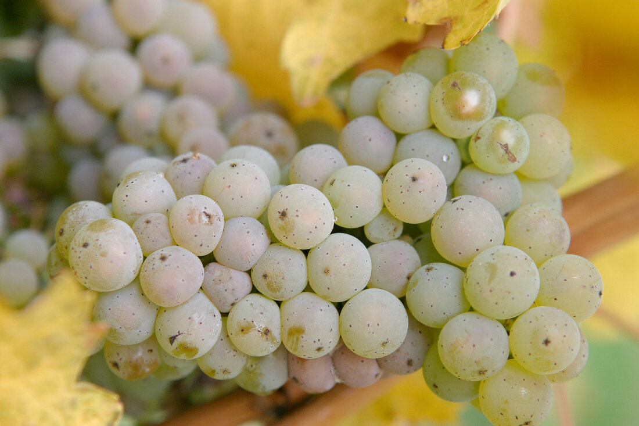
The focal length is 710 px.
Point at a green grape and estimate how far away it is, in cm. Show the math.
Pixel: (502, 282)
Edges: (465, 294), (537, 270)
Apparent span = √((537 - 465)² + (294 - 270)²) = 76 px
Physical span ≈ 1.5 cm
Depth = focal length · physical span / apparent span = 710 · 1.5 / 76 = 14.0 cm
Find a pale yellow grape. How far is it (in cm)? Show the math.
Pixel: (544, 339)
Edges: (510, 337), (580, 342)
Apparent span = √((580 - 510)² + (342 - 337)²) = 70 px
Physical span ≈ 1.4 cm
Depth = focal length · physical span / apparent span = 710 · 1.4 / 70 = 14.2 cm
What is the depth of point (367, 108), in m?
0.176
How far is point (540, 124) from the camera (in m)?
0.166
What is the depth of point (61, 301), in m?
0.134
